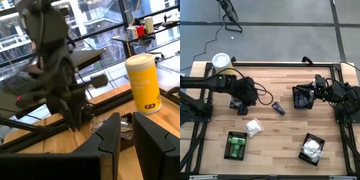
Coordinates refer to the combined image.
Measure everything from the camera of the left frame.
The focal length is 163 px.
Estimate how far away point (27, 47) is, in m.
3.299
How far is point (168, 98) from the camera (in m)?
0.684
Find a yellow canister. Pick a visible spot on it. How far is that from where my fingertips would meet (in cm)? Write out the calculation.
Where the fingertips would meet: pixel (129, 117), depth ≈ 10.9 cm
Yellow canister: pixel (144, 84), depth ≈ 57.5 cm
Forward = object depth − fingertip depth = 57.5 − 10.9 = 46.6 cm
Right of the fingertips ≈ 10.1 cm
Down from the fingertips ≈ -3.7 cm
Distance = √(forward² + right² + down²) = √(46.6² + 10.1² + (-3.7)²) = 47.8 cm
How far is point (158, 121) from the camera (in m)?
0.583
